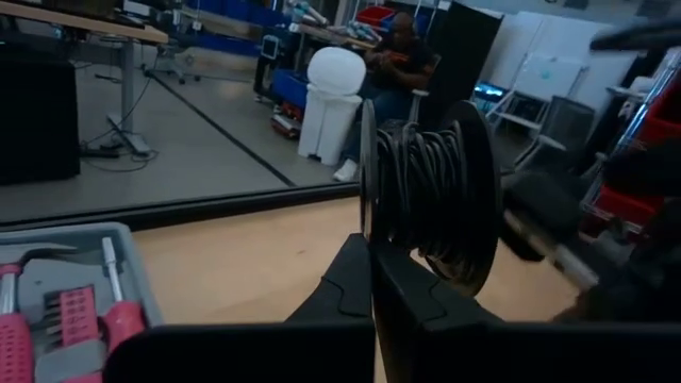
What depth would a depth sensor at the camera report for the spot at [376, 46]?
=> 2.98 m
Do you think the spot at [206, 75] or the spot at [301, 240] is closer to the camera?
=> the spot at [301, 240]
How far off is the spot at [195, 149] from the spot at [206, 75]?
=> 2.63 m
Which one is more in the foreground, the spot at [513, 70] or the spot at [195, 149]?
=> the spot at [195, 149]
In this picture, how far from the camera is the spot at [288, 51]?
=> 3.67 m
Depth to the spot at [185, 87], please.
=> 3.99 m
